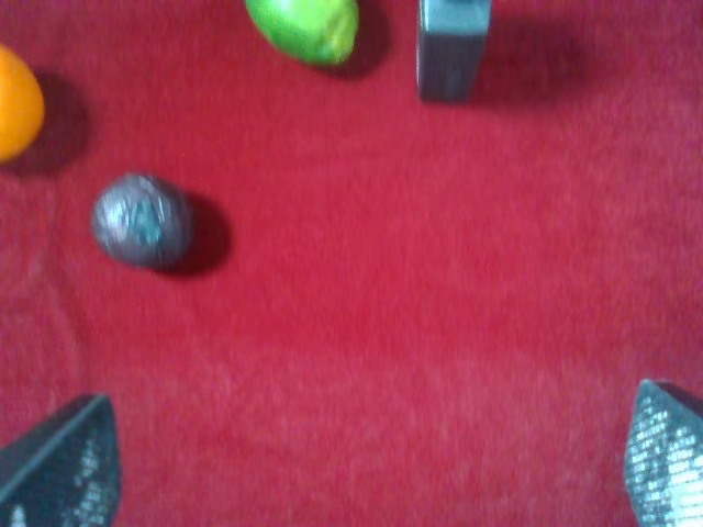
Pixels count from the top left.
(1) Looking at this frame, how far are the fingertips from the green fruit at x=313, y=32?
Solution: Looks like 0.330 m.
